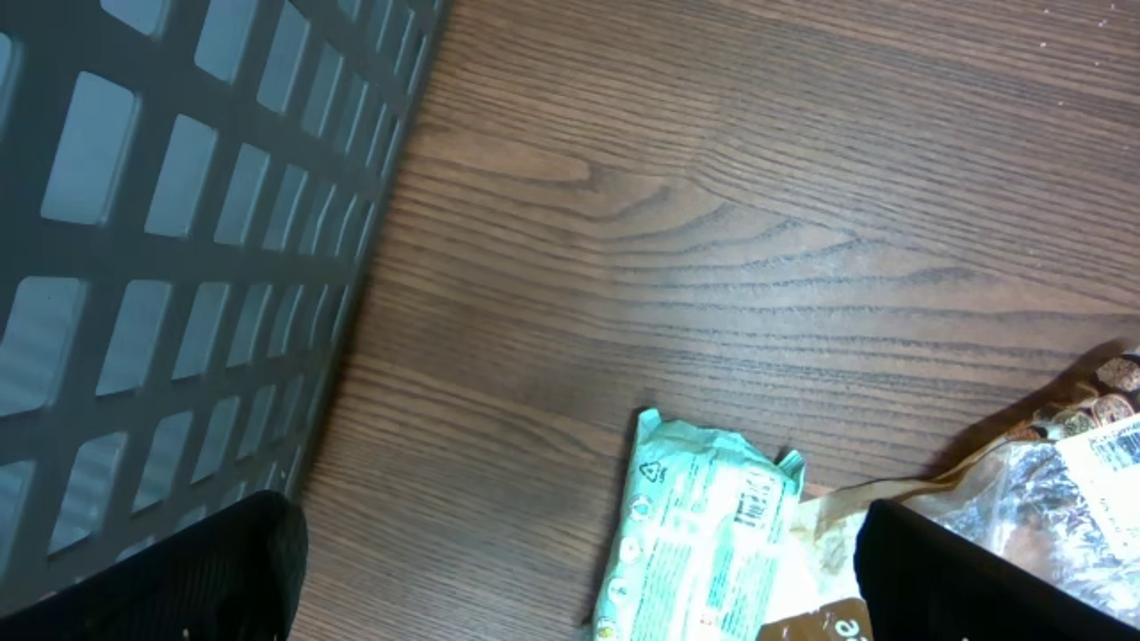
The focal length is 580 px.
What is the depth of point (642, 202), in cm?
28.0
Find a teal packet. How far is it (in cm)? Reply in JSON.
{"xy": [709, 499], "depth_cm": 25.7}
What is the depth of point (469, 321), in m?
0.287
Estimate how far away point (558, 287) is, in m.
0.283
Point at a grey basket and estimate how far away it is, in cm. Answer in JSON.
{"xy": [207, 116], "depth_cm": 13.0}
